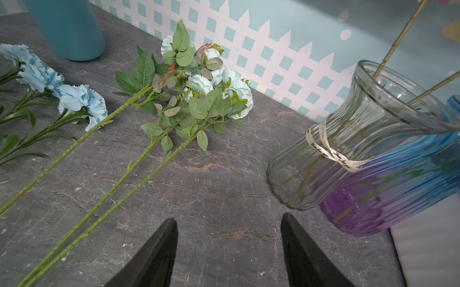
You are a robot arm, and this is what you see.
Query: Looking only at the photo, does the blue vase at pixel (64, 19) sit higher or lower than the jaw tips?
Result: higher
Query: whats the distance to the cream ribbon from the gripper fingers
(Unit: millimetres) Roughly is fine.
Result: roughly 189 mm
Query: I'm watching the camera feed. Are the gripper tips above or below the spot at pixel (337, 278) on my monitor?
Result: above
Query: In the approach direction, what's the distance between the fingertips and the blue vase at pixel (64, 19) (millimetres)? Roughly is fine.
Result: roughly 273 mm
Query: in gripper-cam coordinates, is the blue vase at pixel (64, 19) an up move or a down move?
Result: up
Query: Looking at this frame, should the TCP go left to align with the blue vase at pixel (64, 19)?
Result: yes
